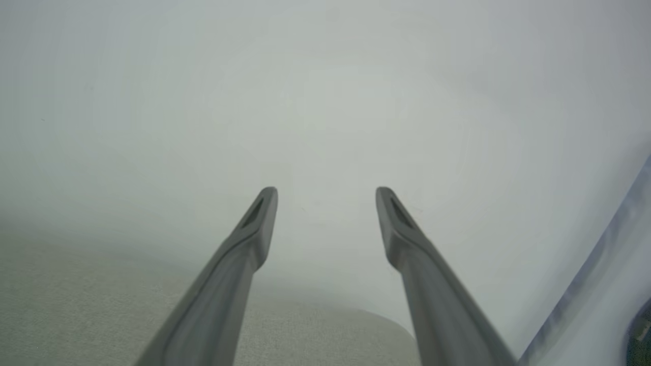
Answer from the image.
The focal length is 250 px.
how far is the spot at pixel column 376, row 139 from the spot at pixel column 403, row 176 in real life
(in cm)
11 centimetres
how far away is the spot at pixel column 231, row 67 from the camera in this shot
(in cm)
49 centimetres
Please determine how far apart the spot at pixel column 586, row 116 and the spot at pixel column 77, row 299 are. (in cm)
101 centimetres
